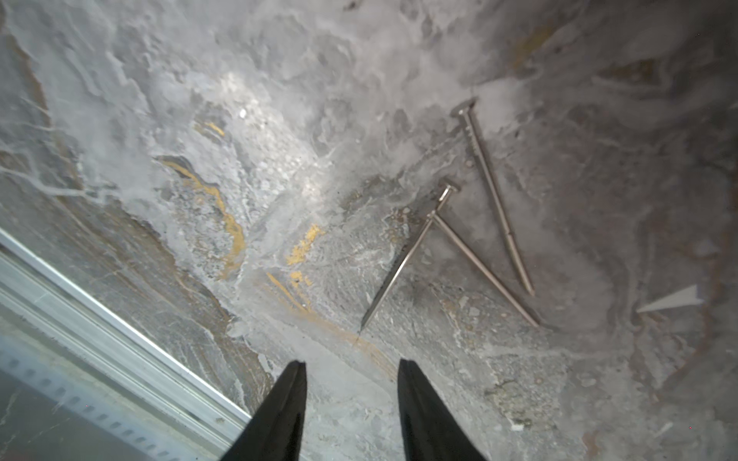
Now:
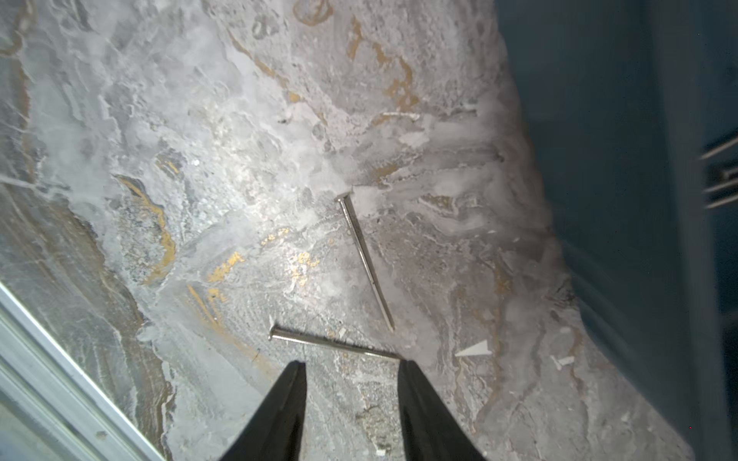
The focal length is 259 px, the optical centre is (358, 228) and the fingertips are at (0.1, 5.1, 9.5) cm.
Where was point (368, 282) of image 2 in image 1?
[500, 231]
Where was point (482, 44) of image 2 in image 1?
out of view
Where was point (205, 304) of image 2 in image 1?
[289, 291]
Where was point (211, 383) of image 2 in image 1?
[311, 371]
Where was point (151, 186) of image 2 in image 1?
[198, 161]
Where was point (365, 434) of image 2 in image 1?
[497, 410]
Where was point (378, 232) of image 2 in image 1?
[516, 154]
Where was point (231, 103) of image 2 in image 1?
[270, 3]
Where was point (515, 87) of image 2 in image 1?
out of view
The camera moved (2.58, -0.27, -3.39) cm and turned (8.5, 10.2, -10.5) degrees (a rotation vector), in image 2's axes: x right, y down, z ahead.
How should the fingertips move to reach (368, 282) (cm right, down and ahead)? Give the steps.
Same point in image 1: (500, 231)
Lens distortion: small
Corrected for the turn = (500, 231) rotated by (-8.5, -10.2, 10.5) degrees = (441, 288)
Disparity in x = 441 - 368 = 73 px
Pixels from centre = 441 - 358 = 83 px
Depth = (focal length * move right - pixels from centre * move ahead) / disparity = (259 * 2.58 - 83 * (-3.39)) / 73 = (668.22 - (-281.37)) / 73 = 949.59 / 73 = 13.0 cm
Right of the camera ~ 0.5 cm
Down from the camera ~ 2.5 cm
Offset = (right, down, depth) - fingertips = (0.5, 2.5, 13.0) - (0.1, 5.1, 9.5) = (0.4, -2.6, 3.5) cm
Is that point where the fingertips would close? no
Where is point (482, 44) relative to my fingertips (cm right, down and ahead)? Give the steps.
Same point in image 1: out of view, so can't triangulate
Depth ~ 9.7 cm
Right of the camera ~ 4.7 cm
Down from the camera ~ -6.5 cm
Offset = (right, down, depth) - fingertips = (4.7, -6.5, 9.7) - (0.1, 5.1, 9.5) = (4.6, -11.6, 0.2) cm
Is that point where the fingertips would close? no
